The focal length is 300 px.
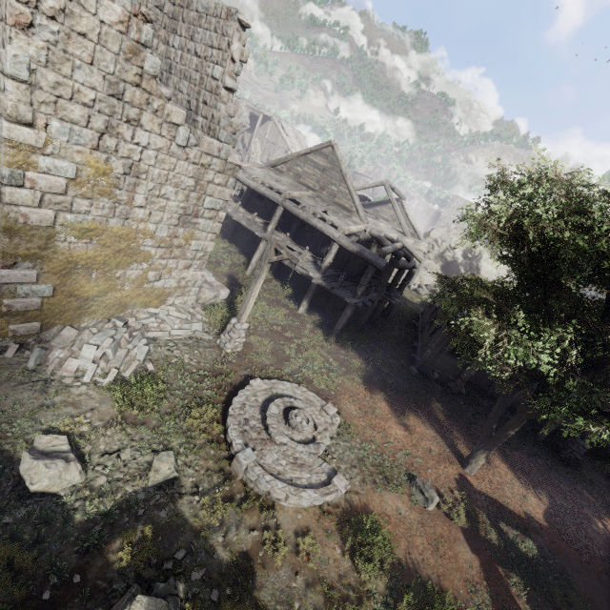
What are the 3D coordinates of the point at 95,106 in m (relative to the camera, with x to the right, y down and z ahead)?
(-4.71, -4.47, 6.86)

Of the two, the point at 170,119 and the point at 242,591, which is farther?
the point at 170,119

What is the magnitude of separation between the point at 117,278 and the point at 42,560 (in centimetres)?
704

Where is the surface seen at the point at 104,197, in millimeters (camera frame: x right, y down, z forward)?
(-5304, -2834, 8062)

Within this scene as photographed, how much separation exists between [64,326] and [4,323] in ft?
4.58

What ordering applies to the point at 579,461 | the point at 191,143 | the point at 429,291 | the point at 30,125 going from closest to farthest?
1. the point at 30,125
2. the point at 191,143
3. the point at 579,461
4. the point at 429,291

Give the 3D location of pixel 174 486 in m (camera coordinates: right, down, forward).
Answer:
(-2.99, 4.17, 7.01)

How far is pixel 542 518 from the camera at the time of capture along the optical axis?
10812mm

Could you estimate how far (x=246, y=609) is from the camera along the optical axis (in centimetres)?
559

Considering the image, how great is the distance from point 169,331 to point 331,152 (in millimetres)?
13814

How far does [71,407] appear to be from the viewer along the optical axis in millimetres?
7621

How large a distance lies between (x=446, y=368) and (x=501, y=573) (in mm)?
9341

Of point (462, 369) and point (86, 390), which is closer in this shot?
point (86, 390)

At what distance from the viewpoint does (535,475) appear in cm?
1277

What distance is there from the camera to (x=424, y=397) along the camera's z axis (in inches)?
569

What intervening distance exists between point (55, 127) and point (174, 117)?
2.71m

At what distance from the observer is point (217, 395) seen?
968cm

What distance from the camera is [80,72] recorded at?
6375mm

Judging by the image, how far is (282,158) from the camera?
20047 millimetres

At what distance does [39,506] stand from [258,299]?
11.9m

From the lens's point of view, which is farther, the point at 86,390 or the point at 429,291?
the point at 429,291

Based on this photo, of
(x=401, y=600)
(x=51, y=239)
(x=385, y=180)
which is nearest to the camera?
(x=401, y=600)

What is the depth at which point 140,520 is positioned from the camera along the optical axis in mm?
6203
